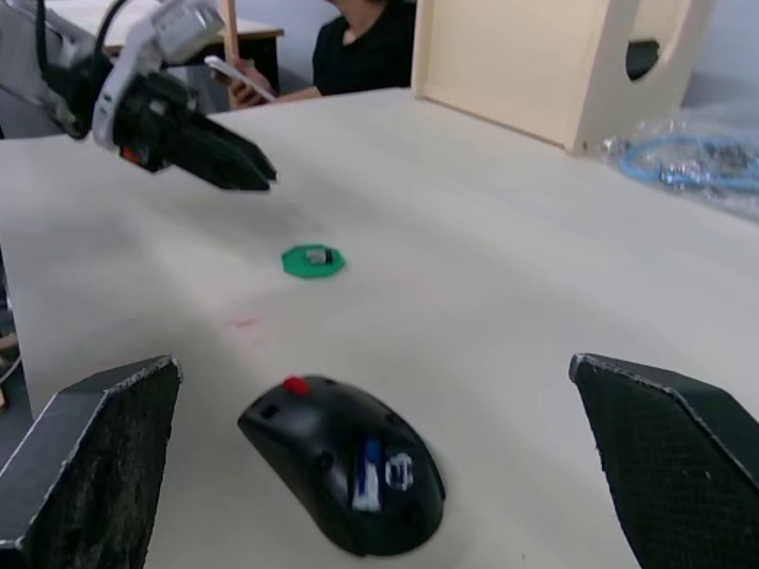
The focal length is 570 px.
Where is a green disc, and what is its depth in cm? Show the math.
Location: (307, 261)
Opposite edges: (282, 261), (343, 261)
Size in pixels = 343 - 282 = 61 px
Physical size: about 4.5 cm
Distance from the camera = focal length * physical size / size in pixels = 570 * 4.5 / 61 = 42.0 cm
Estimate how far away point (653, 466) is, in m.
0.08
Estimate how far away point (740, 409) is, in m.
0.07
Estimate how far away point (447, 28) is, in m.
0.74
